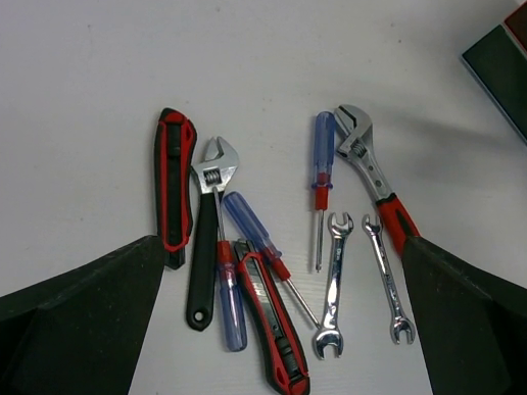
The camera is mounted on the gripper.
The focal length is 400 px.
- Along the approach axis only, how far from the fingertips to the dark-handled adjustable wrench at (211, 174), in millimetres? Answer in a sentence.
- Along the gripper's pointing direction, the dark-handled adjustable wrench at (211, 174) lies ahead of the fingertips by 189 millimetres.
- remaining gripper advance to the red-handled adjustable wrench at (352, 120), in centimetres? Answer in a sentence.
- In the gripper's forward direction, the gap from the tips to the red-handled adjustable wrench at (352, 120) measures 29 centimetres.
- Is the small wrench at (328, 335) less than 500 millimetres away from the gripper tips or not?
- yes
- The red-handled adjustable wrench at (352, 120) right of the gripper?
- yes
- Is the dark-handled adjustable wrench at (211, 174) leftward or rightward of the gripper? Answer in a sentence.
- Relative to my fingers, the dark-handled adjustable wrench at (211, 174) is on my left.
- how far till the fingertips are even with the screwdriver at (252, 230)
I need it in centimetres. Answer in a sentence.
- For the fingertips to be even with the screwdriver at (252, 230), the arm must advance 14 centimetres.
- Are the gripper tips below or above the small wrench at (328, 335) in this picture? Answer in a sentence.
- In the picture, the gripper tips are above the small wrench at (328, 335).
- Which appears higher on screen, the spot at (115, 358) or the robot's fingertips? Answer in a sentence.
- In the photo, the robot's fingertips appear higher than the spot at (115, 358).
